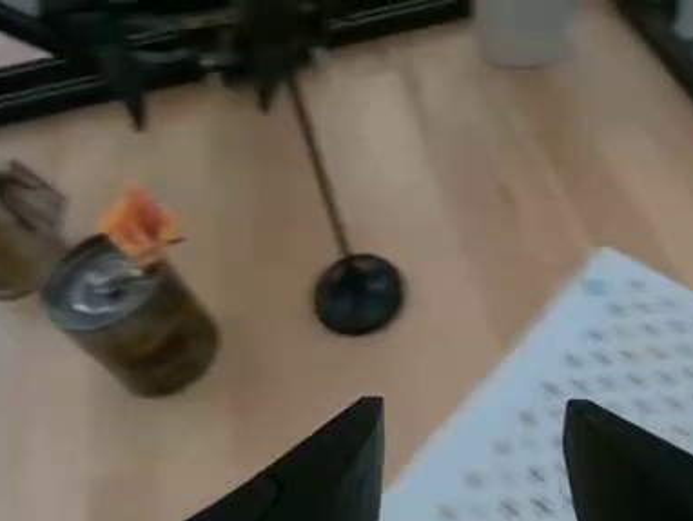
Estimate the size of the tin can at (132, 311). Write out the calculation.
True size ≈ 11.1 cm
Edge pixels: (67, 254), (202, 372)
Apparent size = √((202 - 67)² + (372 - 254)²) = 179 px
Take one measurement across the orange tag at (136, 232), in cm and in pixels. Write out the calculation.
True size ≈ 3.6 cm
Edge pixels: (121, 250), (159, 206)
Apparent size = √((159 - 121)² + (250 - 206)²) = 58 px
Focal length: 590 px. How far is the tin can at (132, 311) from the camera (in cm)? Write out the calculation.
Depth = focal length × true size / apparent size = 590 × 11.1 / 179 = 36.6 cm
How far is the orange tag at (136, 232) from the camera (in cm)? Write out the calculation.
Depth = focal length × true size / apparent size = 590 × 3.6 / 58 = 36.6 cm
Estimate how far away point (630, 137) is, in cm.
50.0
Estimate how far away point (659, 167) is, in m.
0.479
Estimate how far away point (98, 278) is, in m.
0.356
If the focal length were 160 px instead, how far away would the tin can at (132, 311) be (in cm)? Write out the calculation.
Depth = focal length × true size / apparent size = 160 × 11.1 / 179 = 9.9 cm
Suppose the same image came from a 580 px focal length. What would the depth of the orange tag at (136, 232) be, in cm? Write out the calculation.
Depth = focal length × true size / apparent size = 580 × 3.6 / 58 = 36.0 cm
